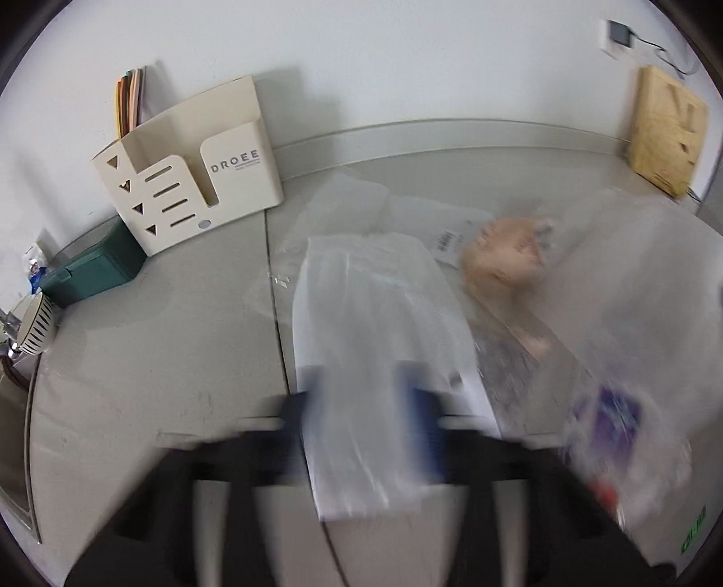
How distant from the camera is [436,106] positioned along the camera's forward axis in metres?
0.346

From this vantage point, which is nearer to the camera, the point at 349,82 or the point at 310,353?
the point at 310,353

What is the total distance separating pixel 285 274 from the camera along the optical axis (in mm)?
255

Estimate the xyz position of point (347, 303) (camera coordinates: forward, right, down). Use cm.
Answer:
(19.4, -0.9, 0.2)

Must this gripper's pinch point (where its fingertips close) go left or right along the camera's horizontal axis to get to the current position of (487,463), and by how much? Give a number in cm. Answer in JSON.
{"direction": "right", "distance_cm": 3.4}

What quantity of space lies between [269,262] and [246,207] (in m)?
0.098

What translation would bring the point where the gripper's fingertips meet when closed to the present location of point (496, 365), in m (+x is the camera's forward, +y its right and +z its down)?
(0.051, 0.099, 0.012)

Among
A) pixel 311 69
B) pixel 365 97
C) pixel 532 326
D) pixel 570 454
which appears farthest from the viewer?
pixel 365 97

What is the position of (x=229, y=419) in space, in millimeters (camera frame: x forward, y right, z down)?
(175, -96, 87)

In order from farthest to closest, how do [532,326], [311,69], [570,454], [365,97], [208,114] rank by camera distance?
[365,97]
[311,69]
[208,114]
[532,326]
[570,454]

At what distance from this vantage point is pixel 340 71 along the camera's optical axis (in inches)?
10.87

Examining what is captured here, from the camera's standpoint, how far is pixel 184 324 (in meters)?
0.231

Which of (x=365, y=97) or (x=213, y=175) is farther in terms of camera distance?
(x=365, y=97)

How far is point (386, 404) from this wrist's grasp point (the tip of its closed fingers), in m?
0.040

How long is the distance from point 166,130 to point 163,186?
7.1 cm

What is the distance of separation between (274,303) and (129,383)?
176 mm

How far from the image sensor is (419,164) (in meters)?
0.369

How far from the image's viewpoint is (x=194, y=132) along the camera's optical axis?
0.239 metres

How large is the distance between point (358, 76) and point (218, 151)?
0.701 ft

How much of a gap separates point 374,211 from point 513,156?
0.309 meters

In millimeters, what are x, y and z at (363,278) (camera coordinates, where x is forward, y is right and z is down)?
(201, 2, -16)

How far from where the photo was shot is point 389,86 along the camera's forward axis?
307 millimetres

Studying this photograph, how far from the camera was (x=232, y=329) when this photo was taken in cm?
22.3

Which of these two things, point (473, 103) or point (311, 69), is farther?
point (473, 103)

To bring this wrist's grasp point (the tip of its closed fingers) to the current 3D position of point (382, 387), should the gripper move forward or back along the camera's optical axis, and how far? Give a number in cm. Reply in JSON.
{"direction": "forward", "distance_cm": 3.1}

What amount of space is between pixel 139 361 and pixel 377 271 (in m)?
0.247

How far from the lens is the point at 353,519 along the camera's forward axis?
130 mm
